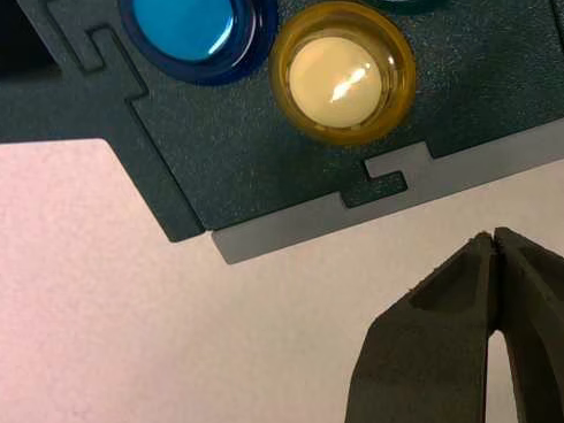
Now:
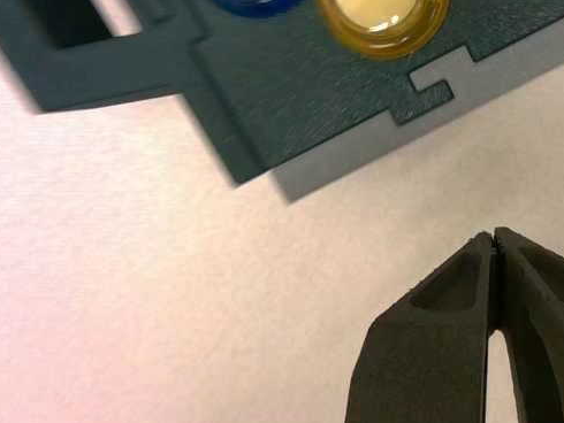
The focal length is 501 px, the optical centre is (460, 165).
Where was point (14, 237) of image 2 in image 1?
out of view
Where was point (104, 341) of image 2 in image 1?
out of view
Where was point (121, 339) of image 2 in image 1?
out of view
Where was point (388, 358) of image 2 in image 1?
on the gripper
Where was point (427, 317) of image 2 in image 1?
on the gripper
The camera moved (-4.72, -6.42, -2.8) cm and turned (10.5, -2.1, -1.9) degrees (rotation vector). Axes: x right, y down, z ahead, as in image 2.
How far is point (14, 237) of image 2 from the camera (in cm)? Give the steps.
Same point in image 1: out of view, so can't triangulate
Depth by eye ~ 23.7 cm
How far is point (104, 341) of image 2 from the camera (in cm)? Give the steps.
Same point in image 1: out of view, so can't triangulate
Depth by eye ~ 24.5 cm
